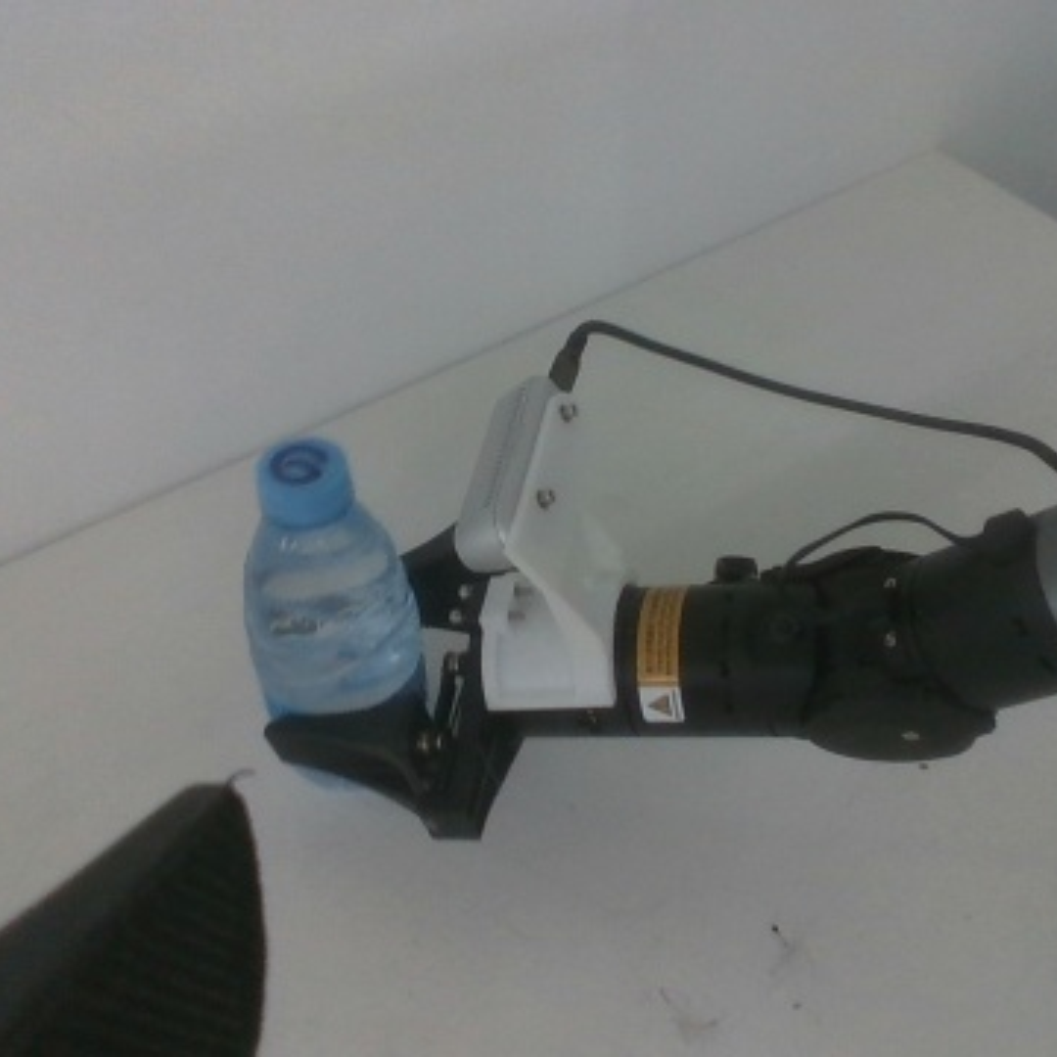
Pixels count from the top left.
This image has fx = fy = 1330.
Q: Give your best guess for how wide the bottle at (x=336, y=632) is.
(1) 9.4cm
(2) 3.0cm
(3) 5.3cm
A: 3
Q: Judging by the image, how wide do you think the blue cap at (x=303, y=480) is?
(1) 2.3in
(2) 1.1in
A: 2
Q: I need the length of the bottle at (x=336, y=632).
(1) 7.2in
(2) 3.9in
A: 2
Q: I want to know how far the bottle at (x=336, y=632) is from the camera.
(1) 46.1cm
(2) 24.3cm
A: 1
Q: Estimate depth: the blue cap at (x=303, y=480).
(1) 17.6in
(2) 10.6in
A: 1
